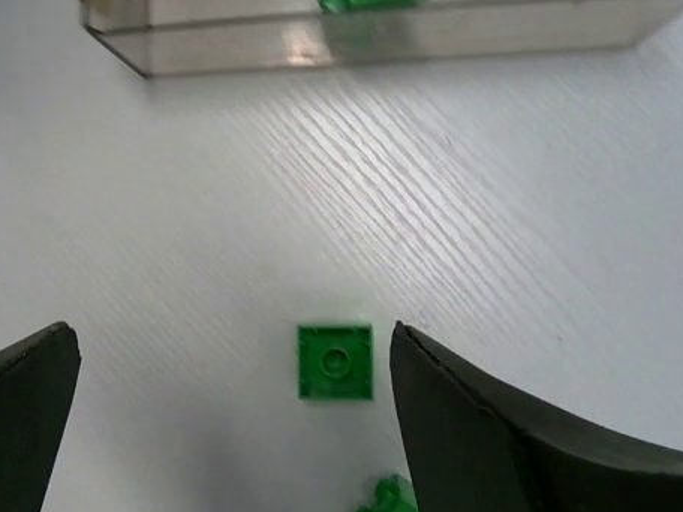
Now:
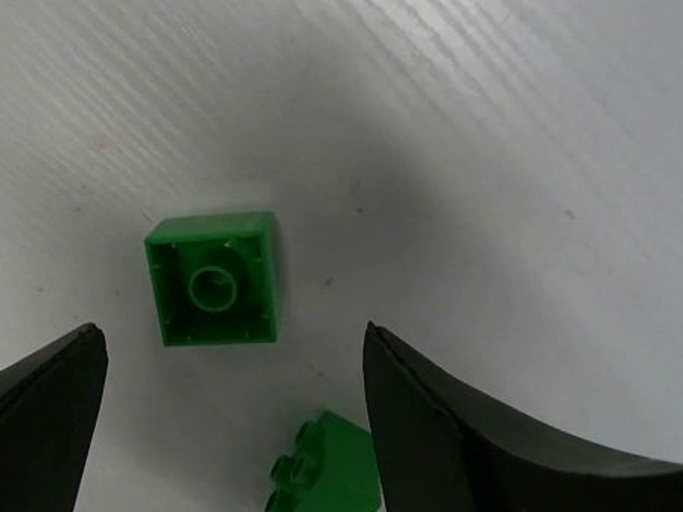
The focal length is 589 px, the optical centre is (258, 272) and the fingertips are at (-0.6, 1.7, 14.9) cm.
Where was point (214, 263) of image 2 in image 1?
[338, 345]
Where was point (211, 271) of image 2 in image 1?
[336, 350]
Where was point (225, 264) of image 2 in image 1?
[345, 346]
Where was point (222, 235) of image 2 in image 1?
[347, 326]
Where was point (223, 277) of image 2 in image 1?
[343, 355]
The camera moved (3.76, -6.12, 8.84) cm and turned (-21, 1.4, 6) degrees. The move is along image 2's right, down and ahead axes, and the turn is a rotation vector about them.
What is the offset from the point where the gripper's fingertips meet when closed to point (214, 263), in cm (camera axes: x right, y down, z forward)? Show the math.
Match in image 1: (338, 345)
Lens distortion: small
Without the rotation = (338, 345) rotated by (21, -1.4, -6) degrees = (321, 118)
Parallax in y = 118 - 263 = -145 px
Pixels from centre = 118 - 272 = -154 px
Depth = (focal length * move down - pixels from centre * move ahead) / parallax = (589 * (-6.12) - (-154) * 8.84) / (-145) = (-3604.68 - (-1361.36)) / (-145) = -2243.32 / (-145) = 15.5 cm
Right of the camera = (x - centre x) * depth / focal length = (214 - 258) * 15.5 / 589 = -1.2 cm
Down from the camera = (y - centre y) * depth / focal length = (263 - 272) * 15.5 / 589 = -0.2 cm
Offset = (right, down, depth) - fingertips = (-1.2, -0.2, 15.5) - (-0.6, 1.7, 14.9) = (-0.6, -1.9, 0.6) cm
Between the fingers? no
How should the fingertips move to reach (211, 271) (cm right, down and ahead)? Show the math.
Match in image 1: (336, 350)
Lens distortion: small
Without the rotation = (336, 350) rotated by (21, -1.4, -6) degrees = (319, 123)
Parallax in y = 123 - 271 = -148 px
Pixels from centre = 123 - 272 = -149 px
Depth = (focal length * move down - pixels from centre * move ahead) / parallax = (589 * (-6.12) - (-149) * 8.84) / (-148) = (-3604.68 - (-1317.16)) / (-148) = -2287.52 / (-148) = 15.5 cm
Right of the camera = (x - centre x) * depth / focal length = (211 - 258) * 15.5 / 589 = -1.2 cm
Down from the camera = (y - centre y) * depth / focal length = (271 - 272) * 15.5 / 589 = 0.0 cm
Offset = (right, down, depth) - fingertips = (-1.2, 0.0, 15.5) - (-0.6, 1.7, 14.9) = (-0.6, -1.7, 0.6) cm
Between the fingers? no
